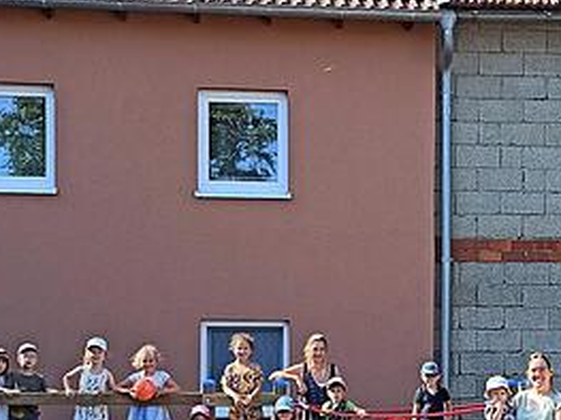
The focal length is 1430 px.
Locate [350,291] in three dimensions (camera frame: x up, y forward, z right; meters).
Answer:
(-0.80, 14.11, 0.70)

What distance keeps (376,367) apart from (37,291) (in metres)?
3.38

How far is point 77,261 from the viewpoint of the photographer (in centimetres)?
1416

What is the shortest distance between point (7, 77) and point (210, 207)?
2.32 meters

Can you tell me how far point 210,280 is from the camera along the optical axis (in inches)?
558

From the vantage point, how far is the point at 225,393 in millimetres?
11757

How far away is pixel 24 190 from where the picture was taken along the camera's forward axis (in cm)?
1417

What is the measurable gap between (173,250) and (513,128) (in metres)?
3.57

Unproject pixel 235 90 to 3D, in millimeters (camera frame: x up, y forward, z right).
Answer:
(1186, 14342, -437)

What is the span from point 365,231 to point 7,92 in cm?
375

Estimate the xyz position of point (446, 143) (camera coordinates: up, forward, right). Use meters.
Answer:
(0.66, 14.09, 1.65)

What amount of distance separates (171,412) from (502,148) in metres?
4.15

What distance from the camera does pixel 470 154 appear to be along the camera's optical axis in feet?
46.4

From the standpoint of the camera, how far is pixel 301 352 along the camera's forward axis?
14.1 meters

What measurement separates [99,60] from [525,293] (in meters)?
4.78

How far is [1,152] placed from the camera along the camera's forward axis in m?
14.4

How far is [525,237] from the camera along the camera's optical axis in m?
14.1

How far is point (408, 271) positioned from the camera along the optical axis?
554 inches
